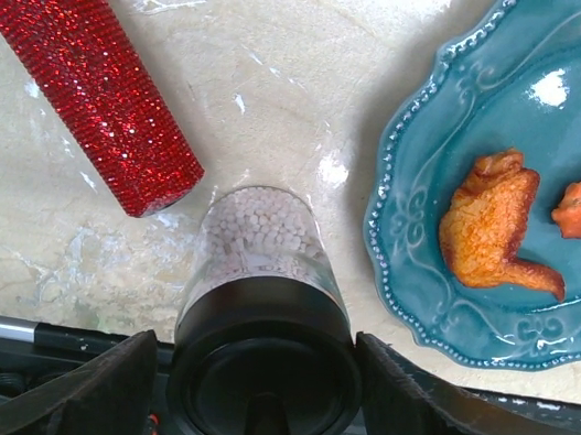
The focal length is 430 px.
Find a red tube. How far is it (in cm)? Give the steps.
Location: (100, 105)
Edge pixels: (58, 114), (139, 57)
Size in the image = √((139 - 58)² + (114 - 57)²) = 99 px
Real size ≈ 3.7 cm
Distance from the camera = focal length × real size / size in the image = 430 × 3.7 / 99 = 16.1 cm
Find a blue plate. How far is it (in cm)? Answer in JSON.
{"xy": [503, 122], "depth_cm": 19.5}
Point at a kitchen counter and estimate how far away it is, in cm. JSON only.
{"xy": [19, 243], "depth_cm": 22.1}
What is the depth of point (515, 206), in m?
0.19
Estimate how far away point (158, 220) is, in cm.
21.8
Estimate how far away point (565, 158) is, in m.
0.20
